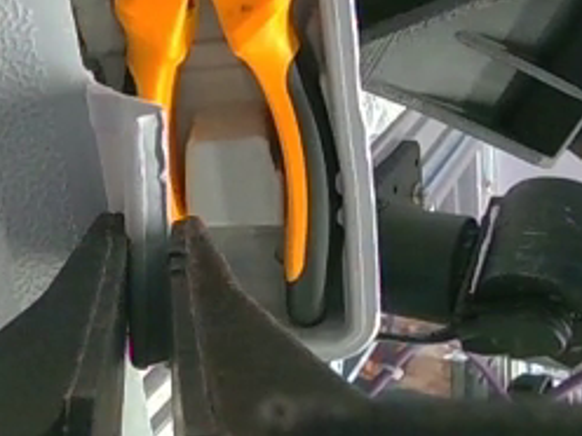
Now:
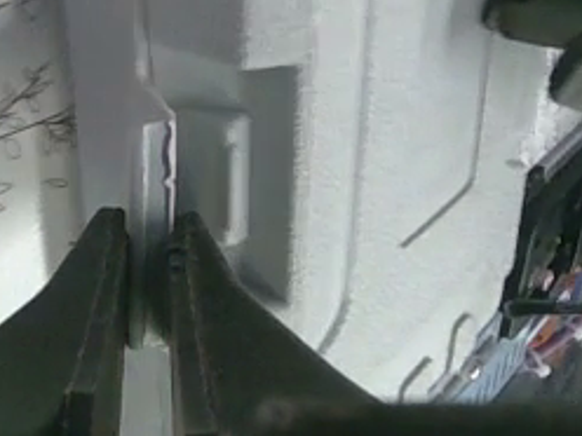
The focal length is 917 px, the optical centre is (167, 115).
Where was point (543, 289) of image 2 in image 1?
hidden
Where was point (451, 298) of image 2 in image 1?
hidden
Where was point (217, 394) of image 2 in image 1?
on the gripper
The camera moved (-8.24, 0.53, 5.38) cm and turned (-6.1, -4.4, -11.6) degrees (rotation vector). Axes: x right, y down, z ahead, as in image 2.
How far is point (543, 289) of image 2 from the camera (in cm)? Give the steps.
In image 1: hidden, so can't triangulate
Depth by eye ≈ 43.9 cm
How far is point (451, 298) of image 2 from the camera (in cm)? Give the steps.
In image 1: hidden, so can't triangulate
Depth by eye ≈ 20.9 cm
